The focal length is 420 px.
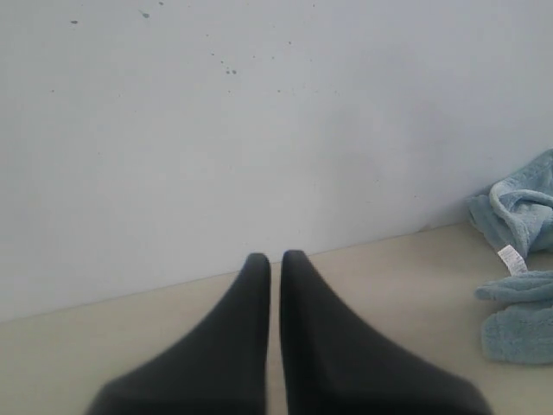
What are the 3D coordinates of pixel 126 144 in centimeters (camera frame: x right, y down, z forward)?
(-21.3, -6.3, 61.4)

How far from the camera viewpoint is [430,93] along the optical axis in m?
0.66

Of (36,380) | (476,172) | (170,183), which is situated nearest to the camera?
(36,380)

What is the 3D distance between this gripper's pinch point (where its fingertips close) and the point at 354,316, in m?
0.04

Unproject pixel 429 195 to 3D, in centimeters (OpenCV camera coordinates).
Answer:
(25.9, 1.2, 71.3)

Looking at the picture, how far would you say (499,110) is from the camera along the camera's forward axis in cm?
68.8

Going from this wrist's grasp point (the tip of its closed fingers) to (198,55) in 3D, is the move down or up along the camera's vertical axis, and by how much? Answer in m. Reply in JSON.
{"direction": "up", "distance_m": 0.217}

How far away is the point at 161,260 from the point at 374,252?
13.33 inches

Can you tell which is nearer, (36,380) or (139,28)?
(36,380)

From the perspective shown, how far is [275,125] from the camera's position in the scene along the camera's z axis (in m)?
0.64

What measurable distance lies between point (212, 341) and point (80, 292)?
2.221ft

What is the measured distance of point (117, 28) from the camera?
1.878 feet

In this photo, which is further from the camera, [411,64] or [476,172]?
[476,172]

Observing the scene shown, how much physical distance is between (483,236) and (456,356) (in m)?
0.30

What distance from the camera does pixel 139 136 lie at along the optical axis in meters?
0.61

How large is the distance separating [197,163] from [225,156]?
0.143ft

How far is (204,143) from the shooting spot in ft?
2.06

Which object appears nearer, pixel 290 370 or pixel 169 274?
pixel 290 370

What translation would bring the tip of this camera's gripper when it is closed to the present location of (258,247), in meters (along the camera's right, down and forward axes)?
(-0.028, 0.064, 0.571)

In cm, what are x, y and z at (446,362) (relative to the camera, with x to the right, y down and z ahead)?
(17.0, 17.3, 42.6)

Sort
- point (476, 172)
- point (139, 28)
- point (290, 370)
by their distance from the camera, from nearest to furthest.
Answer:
point (290, 370) < point (139, 28) < point (476, 172)

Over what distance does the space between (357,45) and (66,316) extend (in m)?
0.59

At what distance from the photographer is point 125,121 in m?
0.61

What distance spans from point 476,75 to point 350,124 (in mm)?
210

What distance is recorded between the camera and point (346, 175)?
2.225 ft

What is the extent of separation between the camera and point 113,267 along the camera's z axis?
26.10 inches

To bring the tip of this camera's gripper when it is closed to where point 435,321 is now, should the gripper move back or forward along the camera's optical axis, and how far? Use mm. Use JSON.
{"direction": "forward", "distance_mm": 370}
